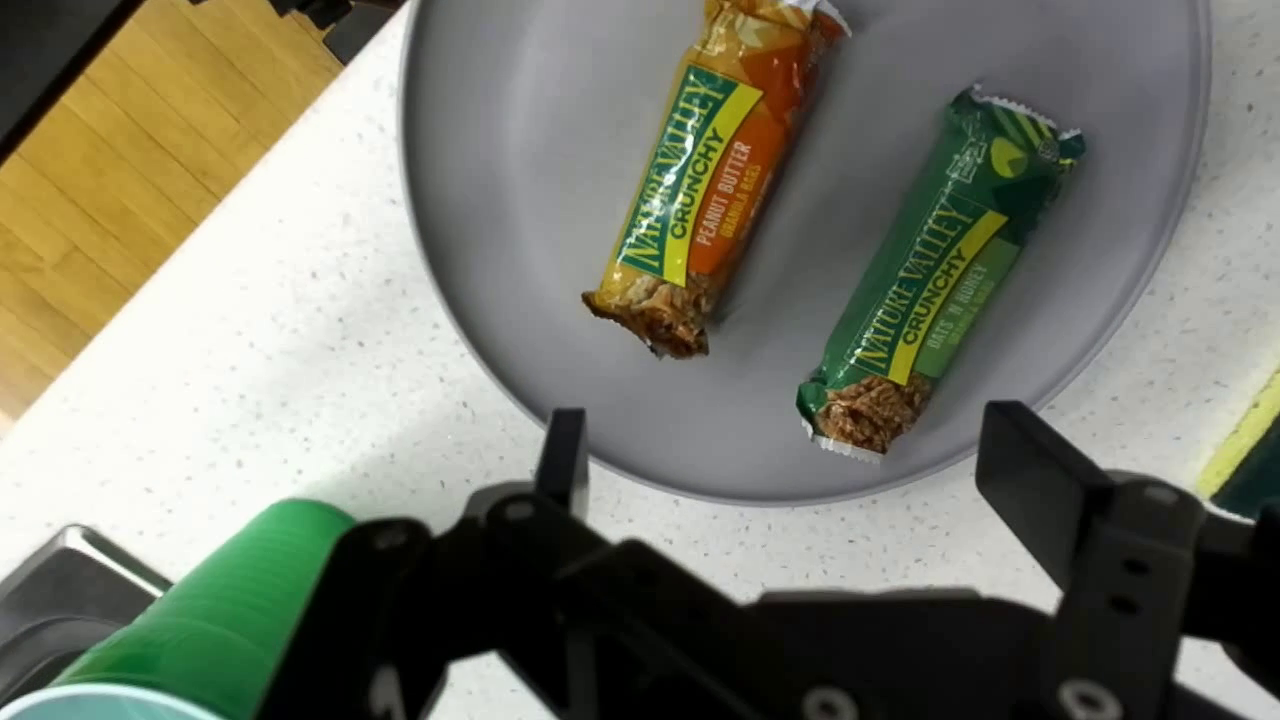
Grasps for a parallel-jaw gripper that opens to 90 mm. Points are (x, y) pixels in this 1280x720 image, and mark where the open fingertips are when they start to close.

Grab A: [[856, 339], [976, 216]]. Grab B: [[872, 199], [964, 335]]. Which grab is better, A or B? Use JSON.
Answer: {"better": "B", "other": "too_narrow"}

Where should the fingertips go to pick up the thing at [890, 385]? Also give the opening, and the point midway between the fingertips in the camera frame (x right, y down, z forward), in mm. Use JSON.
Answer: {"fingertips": [[808, 255], [1004, 322]], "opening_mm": 80, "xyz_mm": [96, -23, 269]}

